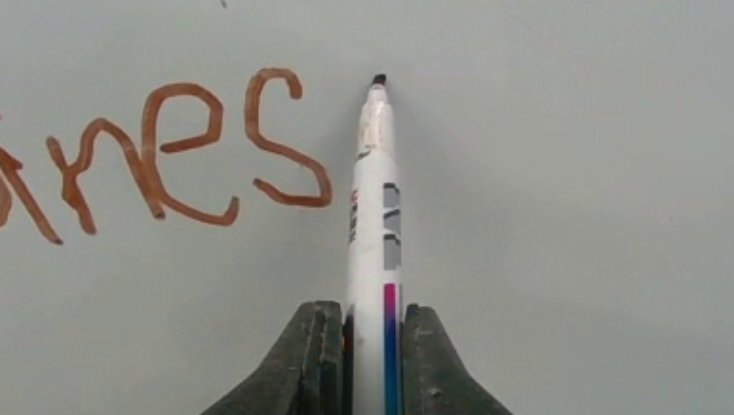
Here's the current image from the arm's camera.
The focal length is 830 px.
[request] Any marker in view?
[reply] Yes.
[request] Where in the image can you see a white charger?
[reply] I can't spot any white charger.
